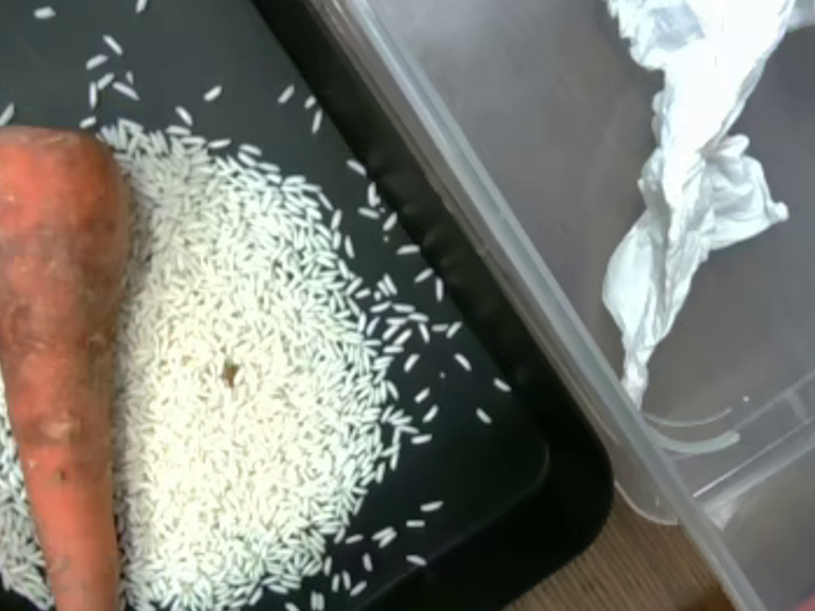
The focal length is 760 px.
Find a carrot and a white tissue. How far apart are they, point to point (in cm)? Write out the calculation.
Carrot: at (45, 185), depth ~ 18.4 cm
White tissue: at (704, 38), depth ~ 20.3 cm
Offset in the image plane ~ 17.2 cm
Depth offset = 20.3 - 18.4 = 1.9 cm
Straight-line distance = sqrt(offset in the image plane**2 + depth offset**2) = sqrt(17.2**2 + 1.9**2) = 17.3 cm
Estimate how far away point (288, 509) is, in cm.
24.5
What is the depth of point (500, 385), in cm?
24.9
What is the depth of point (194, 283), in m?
0.225
